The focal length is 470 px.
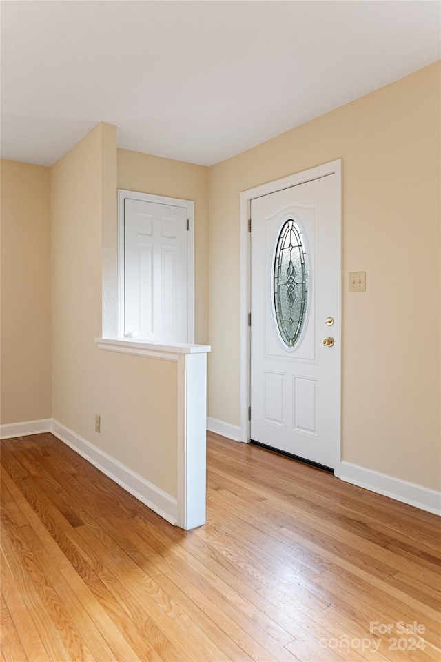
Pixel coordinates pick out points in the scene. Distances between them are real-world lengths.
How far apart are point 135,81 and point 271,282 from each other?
1.70 meters

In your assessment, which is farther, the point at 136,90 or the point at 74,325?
the point at 74,325

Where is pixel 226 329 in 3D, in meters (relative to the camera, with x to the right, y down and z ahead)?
(0.05, -0.02, 4.22)

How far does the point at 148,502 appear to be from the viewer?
2711 mm

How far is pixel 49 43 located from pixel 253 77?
109 cm

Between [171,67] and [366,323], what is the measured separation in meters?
1.86

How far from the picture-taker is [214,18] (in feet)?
7.02

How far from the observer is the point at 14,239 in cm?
417

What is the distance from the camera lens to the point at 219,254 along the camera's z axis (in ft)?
14.1

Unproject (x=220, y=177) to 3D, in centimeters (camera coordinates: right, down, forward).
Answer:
(0, -139, 427)

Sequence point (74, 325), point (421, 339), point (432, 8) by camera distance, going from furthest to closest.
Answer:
point (74, 325), point (421, 339), point (432, 8)

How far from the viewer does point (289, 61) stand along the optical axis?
8.29ft

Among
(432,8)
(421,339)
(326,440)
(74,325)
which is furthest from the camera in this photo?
(74,325)

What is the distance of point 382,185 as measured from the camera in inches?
111

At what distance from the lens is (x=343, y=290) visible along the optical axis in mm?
3078

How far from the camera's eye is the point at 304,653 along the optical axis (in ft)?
5.01

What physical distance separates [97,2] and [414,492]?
2920 millimetres

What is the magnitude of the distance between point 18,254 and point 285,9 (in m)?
3.06

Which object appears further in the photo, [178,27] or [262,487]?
[262,487]

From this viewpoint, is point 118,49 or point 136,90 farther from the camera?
point 136,90

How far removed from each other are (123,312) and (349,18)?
2.61 meters

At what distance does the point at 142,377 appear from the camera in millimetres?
2797

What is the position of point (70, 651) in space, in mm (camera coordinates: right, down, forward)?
(-493, 1053, 1548)
